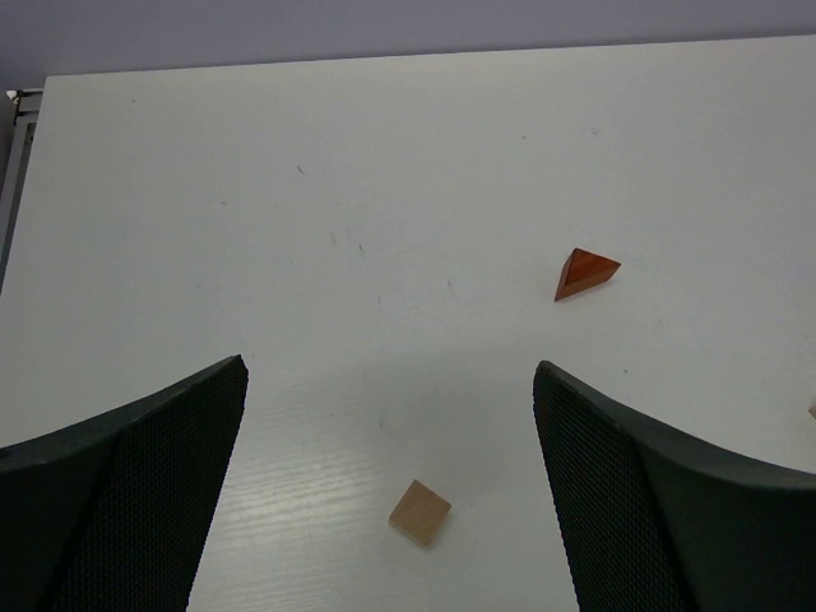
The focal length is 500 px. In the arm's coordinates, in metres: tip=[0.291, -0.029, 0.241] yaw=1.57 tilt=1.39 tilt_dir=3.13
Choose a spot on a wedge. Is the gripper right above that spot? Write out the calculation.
Wedge: at (587, 272)
Spot straight below the gripper: (377, 496)
Offset right in the image ≈ 0.170 m
Offset up in the image ≈ 0.179 m
Image right, in the arm's axes = (cos(yaw), sin(yaw)) = (cos(1.57), sin(1.57)) = (0.001, 1.000)
Image up, in the arm's axes = (-sin(yaw), cos(yaw)) = (-1.000, 0.001)
Move = offset right * image right + offset up * image up = 0.170 * (0.001, 1.000) + 0.179 * (-1.000, 0.001) = (-0.179, 0.170) m
Target = tip + move = (0.291, -0.029) + (-0.179, 0.170) = (0.112, 0.141) m
Length of the move = sqrt((-0.179)^2 + 0.170^2) = 0.247 m
Lined up (within 0.02 m)? 0.247 >= 0.02, so no
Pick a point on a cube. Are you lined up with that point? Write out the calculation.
Cube: at (420, 511)
Spot straight below the gripper: (377, 496)
Offset right in the image ≈ 0.028 m
Offset up in the image ≈ -0.013 m
Image right, in the arm's axes = (cos(yaw), sin(yaw)) = (cos(1.57), sin(1.57)) = (0.001, 1.000)
Image up, in the arm's axes = (-sin(yaw), cos(yaw)) = (-1.000, 0.001)
Move = offset right * image right + offset up * image up = 0.028 * (0.001, 1.000) + (-0.013) * (-1.000, 0.001) = (0.013, 0.028) m
Target = tip + move = (0.291, -0.029) + (0.013, 0.028) = (0.304, -0.001) m
Length of the move = sqrt(0.013^2 + 0.028^2) = 0.031 m
Lined up (within 0.02 m)? 0.031 >= 0.02, so no
